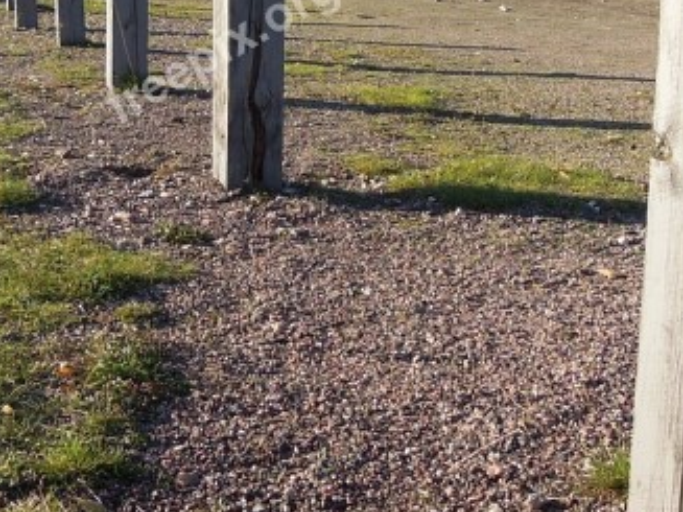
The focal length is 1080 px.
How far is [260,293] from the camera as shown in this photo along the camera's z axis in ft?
14.5

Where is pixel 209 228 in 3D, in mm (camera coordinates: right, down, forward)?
(-653, -138, 5336)

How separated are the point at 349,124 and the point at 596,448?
5.17 metres

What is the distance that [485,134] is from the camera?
7958 millimetres

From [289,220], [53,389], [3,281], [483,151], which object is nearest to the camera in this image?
[53,389]

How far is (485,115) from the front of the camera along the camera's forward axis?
28.8 feet

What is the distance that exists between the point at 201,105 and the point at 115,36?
1.16 metres

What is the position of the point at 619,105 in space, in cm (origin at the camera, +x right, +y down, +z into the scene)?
(244, -133, 956)

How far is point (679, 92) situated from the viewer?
2456 millimetres

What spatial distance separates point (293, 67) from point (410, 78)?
1.28 metres

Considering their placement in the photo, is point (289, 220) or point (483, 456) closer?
point (483, 456)

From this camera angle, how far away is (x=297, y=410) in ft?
11.0

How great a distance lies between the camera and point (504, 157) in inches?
276

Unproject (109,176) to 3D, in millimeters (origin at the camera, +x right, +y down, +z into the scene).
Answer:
(-1362, -466, 6270)

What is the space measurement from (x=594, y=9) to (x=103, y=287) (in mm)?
19292

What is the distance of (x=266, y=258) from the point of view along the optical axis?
492 cm

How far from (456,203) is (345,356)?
2248 millimetres

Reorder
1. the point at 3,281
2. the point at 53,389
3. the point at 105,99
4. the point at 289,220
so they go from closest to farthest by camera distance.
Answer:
the point at 53,389 < the point at 3,281 < the point at 289,220 < the point at 105,99

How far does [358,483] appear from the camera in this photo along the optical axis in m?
2.94

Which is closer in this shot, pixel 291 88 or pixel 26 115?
pixel 26 115

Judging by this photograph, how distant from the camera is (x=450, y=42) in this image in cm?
1466

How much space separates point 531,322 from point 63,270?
1.90 m

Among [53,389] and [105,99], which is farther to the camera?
[105,99]
